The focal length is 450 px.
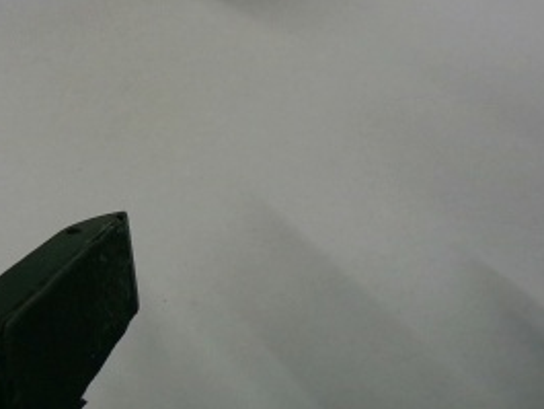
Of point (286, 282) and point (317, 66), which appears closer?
point (286, 282)

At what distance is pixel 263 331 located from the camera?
12.2 centimetres

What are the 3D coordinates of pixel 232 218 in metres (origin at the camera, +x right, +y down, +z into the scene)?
(-0.012, 0.004, 0.141)

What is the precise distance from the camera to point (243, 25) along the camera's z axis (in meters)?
0.183

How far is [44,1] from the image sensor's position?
0.718 feet

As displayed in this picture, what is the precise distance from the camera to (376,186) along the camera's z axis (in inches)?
5.36

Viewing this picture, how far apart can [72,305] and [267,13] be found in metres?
0.150

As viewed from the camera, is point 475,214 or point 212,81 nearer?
point 475,214

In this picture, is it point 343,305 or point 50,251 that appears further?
point 343,305

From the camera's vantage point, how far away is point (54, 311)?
0.220 feet

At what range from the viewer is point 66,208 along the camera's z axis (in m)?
0.155

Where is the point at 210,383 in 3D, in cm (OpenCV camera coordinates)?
(-1.6, 4.7, 11.9)

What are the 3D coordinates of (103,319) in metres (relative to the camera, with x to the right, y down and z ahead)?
(-0.029, 0.020, 0.080)

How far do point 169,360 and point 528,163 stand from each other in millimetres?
119

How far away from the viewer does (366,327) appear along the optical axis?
0.117 meters

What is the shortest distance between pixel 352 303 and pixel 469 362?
0.107ft

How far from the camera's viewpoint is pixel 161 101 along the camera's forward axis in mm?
171

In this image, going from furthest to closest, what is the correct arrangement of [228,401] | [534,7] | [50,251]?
[534,7], [228,401], [50,251]

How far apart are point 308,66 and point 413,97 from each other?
4.1cm

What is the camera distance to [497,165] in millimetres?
131

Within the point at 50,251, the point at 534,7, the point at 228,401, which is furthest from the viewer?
the point at 534,7

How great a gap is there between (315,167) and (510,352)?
7.6 centimetres

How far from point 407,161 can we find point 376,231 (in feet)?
0.086
